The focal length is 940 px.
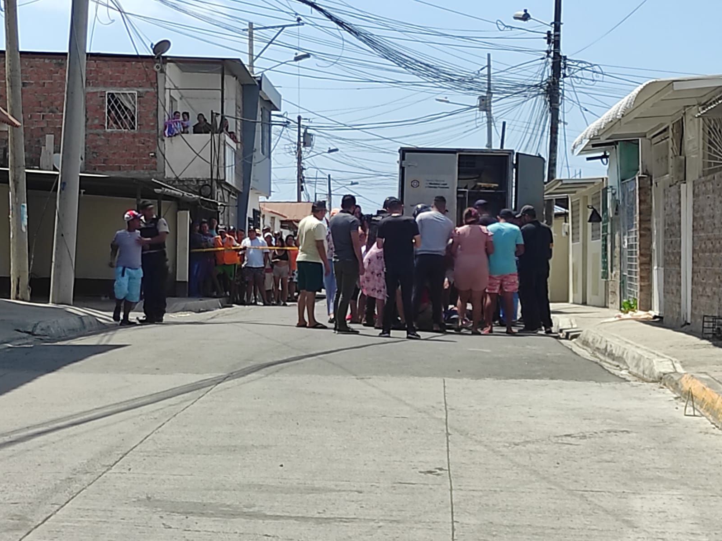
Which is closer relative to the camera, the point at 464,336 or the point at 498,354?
the point at 498,354

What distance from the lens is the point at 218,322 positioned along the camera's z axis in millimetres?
14930

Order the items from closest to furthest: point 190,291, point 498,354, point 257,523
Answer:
point 257,523 → point 498,354 → point 190,291

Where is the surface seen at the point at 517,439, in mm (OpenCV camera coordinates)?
(1084, 1170, 6477)

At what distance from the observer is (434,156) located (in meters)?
17.6

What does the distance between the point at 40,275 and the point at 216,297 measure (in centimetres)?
422

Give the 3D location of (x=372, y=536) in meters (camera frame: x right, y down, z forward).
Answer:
(0.06, 1.27, 4.47)

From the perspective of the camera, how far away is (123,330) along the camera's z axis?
13.2 m

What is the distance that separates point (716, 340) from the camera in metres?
11.1

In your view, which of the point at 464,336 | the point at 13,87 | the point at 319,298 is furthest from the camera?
the point at 319,298

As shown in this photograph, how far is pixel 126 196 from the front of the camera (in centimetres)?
2195

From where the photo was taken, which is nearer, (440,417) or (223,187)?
(440,417)

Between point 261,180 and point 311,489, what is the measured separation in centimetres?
3299

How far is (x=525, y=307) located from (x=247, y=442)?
8.61 metres

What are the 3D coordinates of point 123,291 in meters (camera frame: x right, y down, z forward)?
(-3.52, 0.31, 13.87)

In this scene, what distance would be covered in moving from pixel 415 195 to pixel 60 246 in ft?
21.4

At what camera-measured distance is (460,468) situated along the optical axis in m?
5.71

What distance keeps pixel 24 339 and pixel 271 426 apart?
613 centimetres

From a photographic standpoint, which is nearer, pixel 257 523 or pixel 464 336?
pixel 257 523

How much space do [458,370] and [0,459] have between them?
4.91 m

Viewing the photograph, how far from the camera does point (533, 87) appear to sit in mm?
28437

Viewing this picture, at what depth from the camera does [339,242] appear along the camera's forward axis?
42.2 ft

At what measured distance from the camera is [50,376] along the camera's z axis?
8672 millimetres
